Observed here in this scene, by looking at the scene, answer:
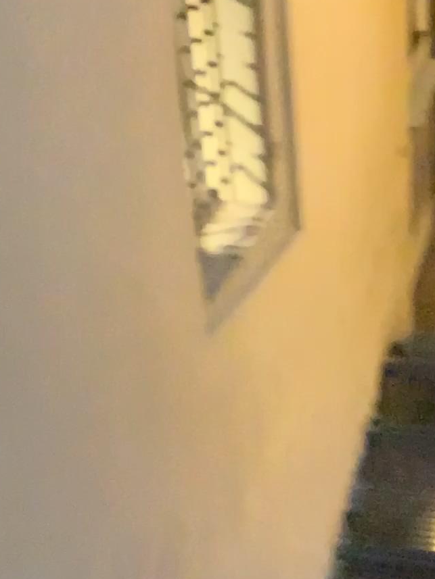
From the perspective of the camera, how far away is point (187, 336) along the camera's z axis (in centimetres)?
298

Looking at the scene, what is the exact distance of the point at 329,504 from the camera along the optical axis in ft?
15.3

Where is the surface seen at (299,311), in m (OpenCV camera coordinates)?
(0.30, 0.08, 4.13)

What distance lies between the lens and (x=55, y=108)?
2.17 metres

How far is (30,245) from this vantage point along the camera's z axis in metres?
2.10

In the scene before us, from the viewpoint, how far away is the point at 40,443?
2.19m

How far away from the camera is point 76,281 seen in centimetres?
231

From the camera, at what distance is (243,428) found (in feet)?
11.5

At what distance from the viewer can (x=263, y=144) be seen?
380 centimetres

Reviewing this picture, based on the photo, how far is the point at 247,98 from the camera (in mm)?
3789
